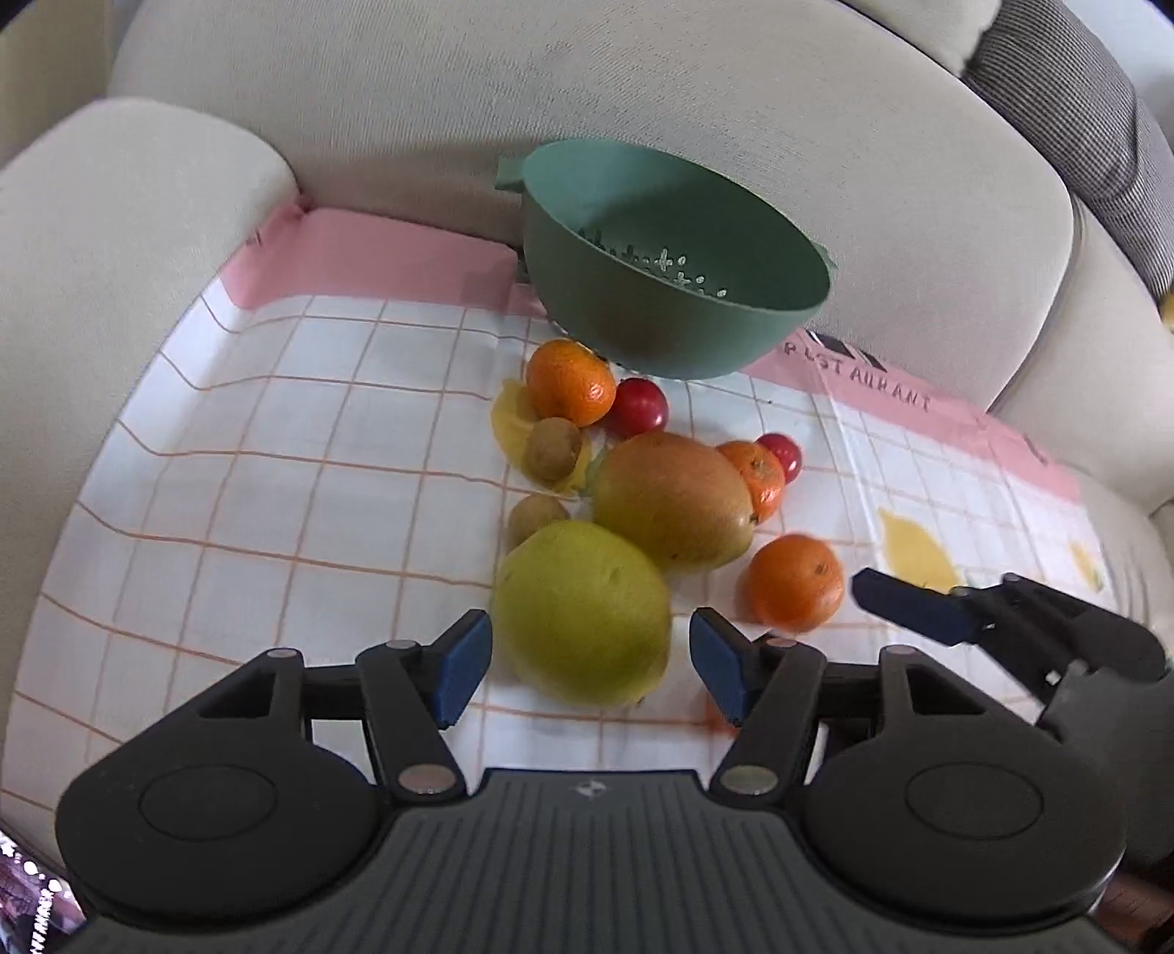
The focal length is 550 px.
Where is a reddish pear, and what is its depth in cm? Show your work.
Pixel: (671, 499)
Edge pixels: (606, 452), (747, 550)
Size in the image = √((747 - 606)² + (550 - 452)²) = 172 px
Real size ≈ 7.2 cm
Distance = focal length × real size / size in the image = 550 × 7.2 / 172 = 23.0 cm
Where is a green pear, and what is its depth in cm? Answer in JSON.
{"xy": [583, 613], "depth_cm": 17.2}
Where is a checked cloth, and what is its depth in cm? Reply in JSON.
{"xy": [293, 455], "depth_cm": 22.6}
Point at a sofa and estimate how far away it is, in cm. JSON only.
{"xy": [660, 95], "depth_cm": 31.2}
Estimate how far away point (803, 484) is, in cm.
30.1
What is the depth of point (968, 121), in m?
0.319
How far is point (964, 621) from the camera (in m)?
0.188
